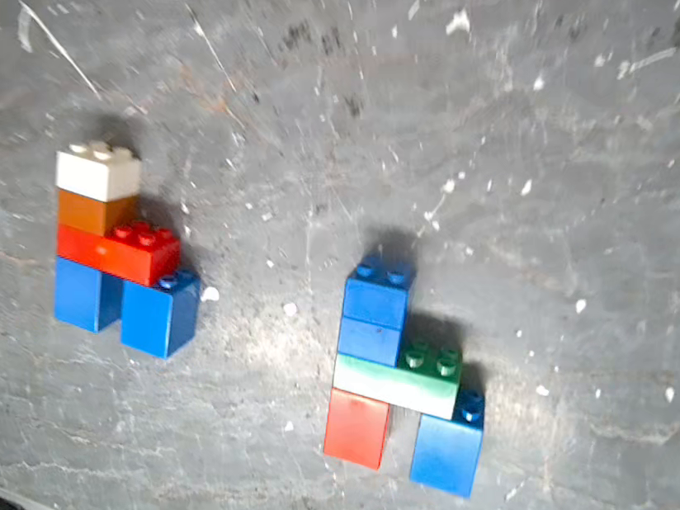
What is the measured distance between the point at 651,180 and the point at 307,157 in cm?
16.8

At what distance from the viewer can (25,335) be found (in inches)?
15.32

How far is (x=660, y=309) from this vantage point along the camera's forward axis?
268mm

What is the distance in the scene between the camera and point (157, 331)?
316 mm

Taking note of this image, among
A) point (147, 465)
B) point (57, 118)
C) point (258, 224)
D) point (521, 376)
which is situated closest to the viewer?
point (521, 376)

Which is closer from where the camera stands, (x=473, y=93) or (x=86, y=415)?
(x=473, y=93)

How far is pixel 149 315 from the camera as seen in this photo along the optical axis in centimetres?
31.5

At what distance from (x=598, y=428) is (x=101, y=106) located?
325 millimetres

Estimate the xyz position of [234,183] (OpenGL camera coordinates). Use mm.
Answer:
(-61, 38, -317)

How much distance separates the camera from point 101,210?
0.309 meters

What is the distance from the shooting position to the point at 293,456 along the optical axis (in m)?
0.348

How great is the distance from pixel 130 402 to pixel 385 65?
0.263 metres

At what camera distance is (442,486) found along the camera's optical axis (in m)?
0.287

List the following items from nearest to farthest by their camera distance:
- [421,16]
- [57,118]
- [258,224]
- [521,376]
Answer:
[421,16] < [521,376] < [258,224] < [57,118]

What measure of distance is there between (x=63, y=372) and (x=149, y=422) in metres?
0.071

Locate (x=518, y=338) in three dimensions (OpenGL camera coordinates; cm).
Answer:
(9.3, -4.1, -29.2)

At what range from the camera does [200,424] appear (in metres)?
0.363

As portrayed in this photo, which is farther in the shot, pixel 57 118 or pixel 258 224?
pixel 57 118

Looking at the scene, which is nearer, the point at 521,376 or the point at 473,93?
the point at 473,93

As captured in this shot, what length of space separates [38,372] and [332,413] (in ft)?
0.752

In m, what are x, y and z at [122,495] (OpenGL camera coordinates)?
(-0.157, -0.162, -0.398)

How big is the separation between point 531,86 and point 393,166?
0.075 meters

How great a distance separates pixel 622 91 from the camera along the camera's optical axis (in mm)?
252
